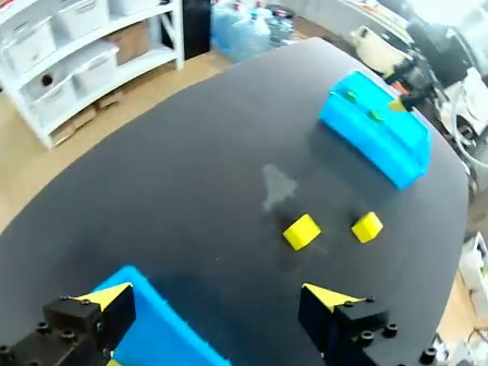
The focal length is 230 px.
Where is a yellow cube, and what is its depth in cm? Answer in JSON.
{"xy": [304, 231], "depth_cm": 26.7}
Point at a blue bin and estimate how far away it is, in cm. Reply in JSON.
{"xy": [391, 142], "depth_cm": 29.0}
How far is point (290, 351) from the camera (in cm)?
23.4
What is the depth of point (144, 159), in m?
0.333
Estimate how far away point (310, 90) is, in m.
0.427
